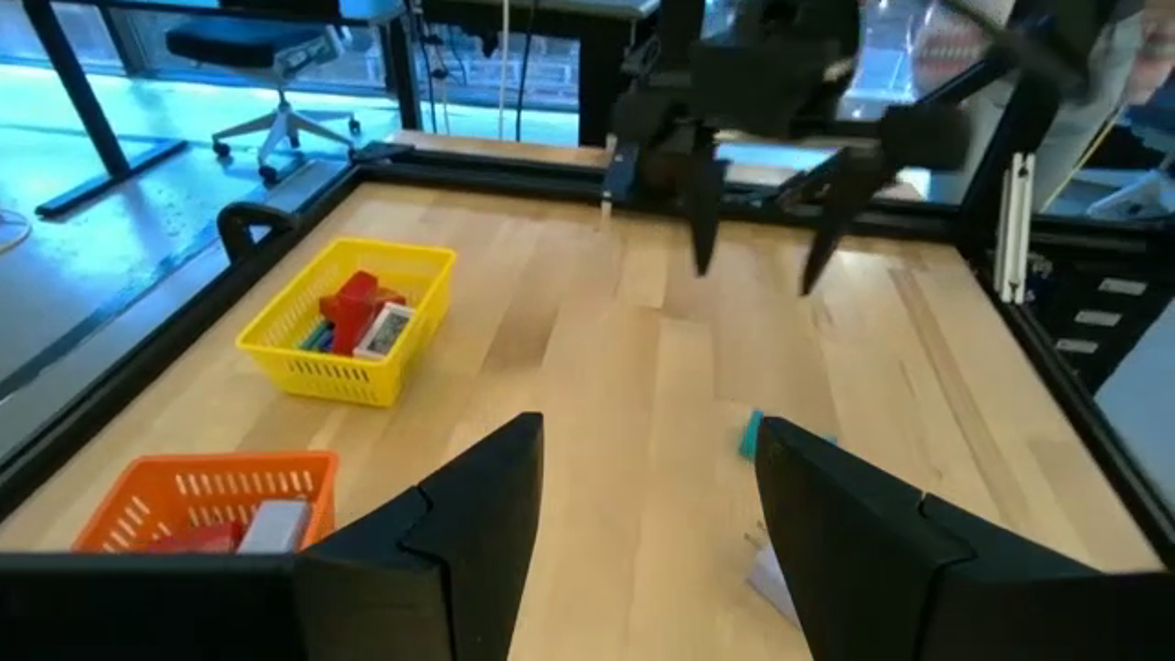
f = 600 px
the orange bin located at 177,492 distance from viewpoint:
34 cm
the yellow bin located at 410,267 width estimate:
12 cm
